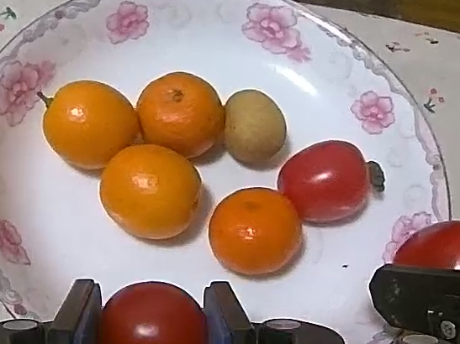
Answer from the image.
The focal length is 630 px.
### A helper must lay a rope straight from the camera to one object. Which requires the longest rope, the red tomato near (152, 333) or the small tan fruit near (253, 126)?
the small tan fruit

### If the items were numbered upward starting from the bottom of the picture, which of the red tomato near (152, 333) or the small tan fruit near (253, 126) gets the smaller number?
the red tomato

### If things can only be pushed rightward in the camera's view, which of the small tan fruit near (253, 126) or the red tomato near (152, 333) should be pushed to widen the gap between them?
the small tan fruit

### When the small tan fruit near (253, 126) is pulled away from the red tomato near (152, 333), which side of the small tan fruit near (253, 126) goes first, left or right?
right

